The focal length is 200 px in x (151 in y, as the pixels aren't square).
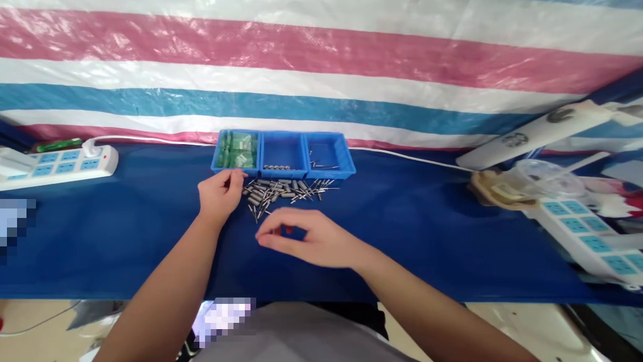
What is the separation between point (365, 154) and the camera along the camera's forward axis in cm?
58.6

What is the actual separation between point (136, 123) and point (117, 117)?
3.8 cm

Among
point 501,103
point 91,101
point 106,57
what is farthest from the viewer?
point 501,103

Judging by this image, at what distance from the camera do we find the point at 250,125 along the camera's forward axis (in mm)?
428

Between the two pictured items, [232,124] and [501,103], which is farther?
[501,103]

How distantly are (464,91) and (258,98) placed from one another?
1.187ft

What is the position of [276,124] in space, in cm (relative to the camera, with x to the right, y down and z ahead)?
(-10.3, -17.7, 45.0)

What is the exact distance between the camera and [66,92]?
0.774 ft

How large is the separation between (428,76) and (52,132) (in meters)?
0.804

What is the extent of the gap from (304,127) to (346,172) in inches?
6.84

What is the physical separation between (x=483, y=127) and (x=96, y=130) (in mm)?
874

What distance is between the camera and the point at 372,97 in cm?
40.9

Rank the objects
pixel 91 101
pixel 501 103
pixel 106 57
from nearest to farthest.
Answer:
pixel 106 57 < pixel 91 101 < pixel 501 103

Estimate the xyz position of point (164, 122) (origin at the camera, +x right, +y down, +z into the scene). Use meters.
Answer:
(-0.335, -0.169, 0.348)

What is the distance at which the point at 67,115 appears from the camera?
11.30 inches

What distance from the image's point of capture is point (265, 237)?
0.232 meters

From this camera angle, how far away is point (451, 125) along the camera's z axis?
49.2 cm

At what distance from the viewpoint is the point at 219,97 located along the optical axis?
1.091ft

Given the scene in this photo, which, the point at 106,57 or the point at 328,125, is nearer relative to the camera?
the point at 106,57

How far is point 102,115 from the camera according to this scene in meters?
0.302

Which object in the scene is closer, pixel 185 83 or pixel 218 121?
pixel 185 83

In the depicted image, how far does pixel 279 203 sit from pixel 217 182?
147 millimetres

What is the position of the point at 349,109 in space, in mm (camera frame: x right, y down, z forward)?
(55, -196, 429)
